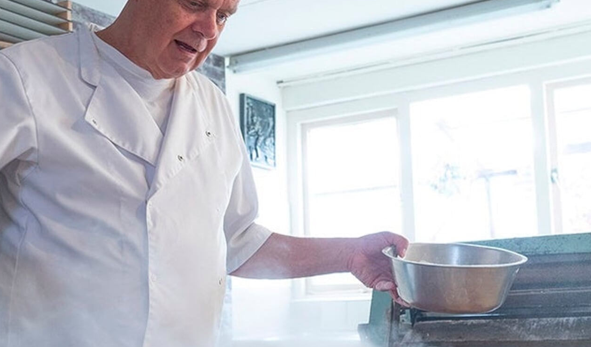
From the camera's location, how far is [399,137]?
18.8 ft

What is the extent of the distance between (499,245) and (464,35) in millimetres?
3426

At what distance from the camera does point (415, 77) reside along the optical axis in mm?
5641

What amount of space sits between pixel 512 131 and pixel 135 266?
14.3 feet

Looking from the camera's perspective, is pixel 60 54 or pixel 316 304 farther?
pixel 316 304

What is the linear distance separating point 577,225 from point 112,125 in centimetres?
423

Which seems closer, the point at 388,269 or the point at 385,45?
the point at 388,269

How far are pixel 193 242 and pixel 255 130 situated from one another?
4313mm

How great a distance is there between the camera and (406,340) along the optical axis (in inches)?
74.1

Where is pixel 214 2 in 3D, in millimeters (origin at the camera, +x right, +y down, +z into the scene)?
(-137, -288, 1416)

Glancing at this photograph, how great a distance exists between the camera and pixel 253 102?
5783mm

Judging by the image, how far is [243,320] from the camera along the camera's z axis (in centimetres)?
543

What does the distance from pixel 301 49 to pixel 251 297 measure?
1.65 m

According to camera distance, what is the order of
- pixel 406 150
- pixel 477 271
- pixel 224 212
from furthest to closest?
1. pixel 406 150
2. pixel 224 212
3. pixel 477 271

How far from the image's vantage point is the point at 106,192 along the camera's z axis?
1.39 m

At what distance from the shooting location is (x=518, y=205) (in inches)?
209

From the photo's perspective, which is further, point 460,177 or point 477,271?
point 460,177

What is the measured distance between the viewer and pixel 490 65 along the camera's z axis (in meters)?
5.37

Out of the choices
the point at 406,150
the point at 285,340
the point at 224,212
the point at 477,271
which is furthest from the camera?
the point at 406,150

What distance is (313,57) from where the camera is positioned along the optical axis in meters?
5.45

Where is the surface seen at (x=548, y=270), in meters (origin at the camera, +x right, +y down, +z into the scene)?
(0.55, 0.21, 1.83)

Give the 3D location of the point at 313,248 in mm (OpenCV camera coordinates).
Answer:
(37, 152, 1693)

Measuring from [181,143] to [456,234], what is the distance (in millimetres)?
4199
